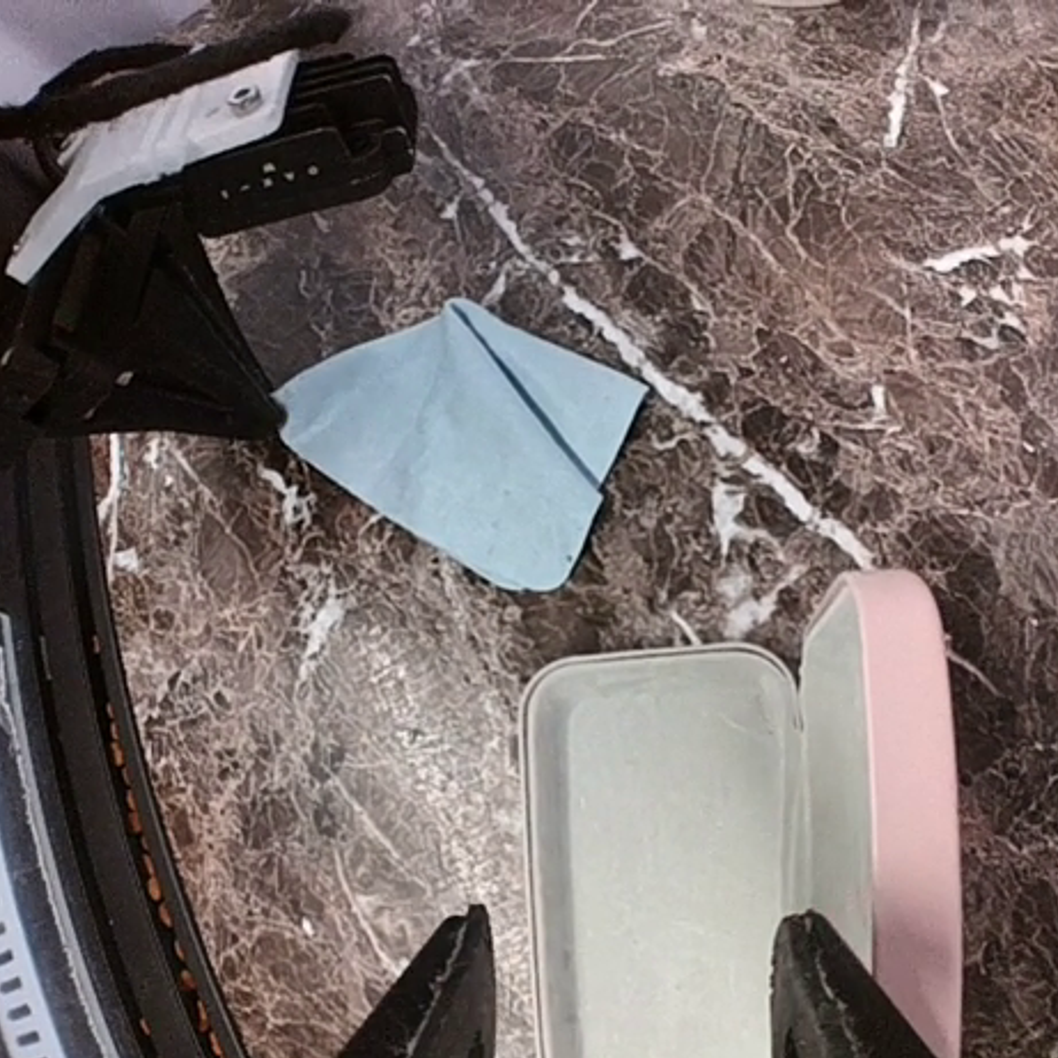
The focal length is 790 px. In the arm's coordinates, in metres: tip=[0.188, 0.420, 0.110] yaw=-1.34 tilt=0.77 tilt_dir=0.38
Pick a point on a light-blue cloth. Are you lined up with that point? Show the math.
Light-blue cloth: at (480, 434)
Going straight down, the gripper lands at: (691, 878)
Error right in the picture ≈ -0.060 m
Error up in the picture ≈ 0.125 m
Picture right, in the arm's axes = (cos(yaw), sin(yaw)) = (cos(-1.34), sin(-1.34)) = (0.229, -0.973)
Picture up, in the arm's axes = (-sin(yaw), cos(yaw)) = (0.973, 0.229)
Move = error right * picture right + error up * picture up = -0.060 * (0.229, -0.973) + 0.125 * (0.973, 0.229) = (0.108, 0.087) m
Target = tip + move = (0.188, 0.420) + (0.108, 0.087) = (0.296, 0.507) m
Distance to move = sqrt(0.108^2 + 0.087^2) = 0.139 m
Lined up (within 0.02 m)? 0.139 >= 0.02, so no
